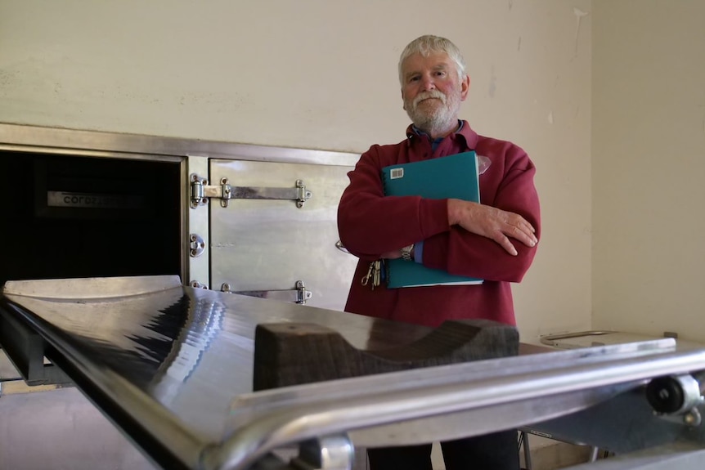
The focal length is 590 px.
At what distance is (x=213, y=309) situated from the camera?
1017mm

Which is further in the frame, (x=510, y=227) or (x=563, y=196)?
(x=563, y=196)

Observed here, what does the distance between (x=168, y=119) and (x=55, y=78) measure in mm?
356

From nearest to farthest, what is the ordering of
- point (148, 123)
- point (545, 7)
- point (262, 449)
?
point (262, 449) < point (148, 123) < point (545, 7)

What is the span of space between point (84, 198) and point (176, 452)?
216 centimetres

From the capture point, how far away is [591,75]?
307 centimetres

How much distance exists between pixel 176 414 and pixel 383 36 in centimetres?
227

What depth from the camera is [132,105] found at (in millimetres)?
1936

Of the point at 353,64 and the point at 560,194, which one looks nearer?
the point at 353,64

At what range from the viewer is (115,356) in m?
0.61

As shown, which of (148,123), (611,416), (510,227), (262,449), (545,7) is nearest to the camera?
(262,449)

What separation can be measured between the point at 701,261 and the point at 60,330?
2568 millimetres

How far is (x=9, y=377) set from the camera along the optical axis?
1.77 m

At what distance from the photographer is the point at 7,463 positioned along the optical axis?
69.6 inches

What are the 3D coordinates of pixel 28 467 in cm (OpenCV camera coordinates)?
(-98, 71, 179)

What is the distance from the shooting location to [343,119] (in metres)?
2.35

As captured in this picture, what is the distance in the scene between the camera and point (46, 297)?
4.15 ft

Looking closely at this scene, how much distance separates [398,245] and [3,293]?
853 millimetres

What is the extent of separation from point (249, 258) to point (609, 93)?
2033 mm

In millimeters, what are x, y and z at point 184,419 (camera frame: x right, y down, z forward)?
(-112, 123, 393)

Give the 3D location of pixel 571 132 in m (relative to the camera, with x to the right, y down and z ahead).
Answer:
(1.12, -0.53, 3.01)

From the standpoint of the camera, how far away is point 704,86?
8.30ft

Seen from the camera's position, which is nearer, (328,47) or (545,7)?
(328,47)
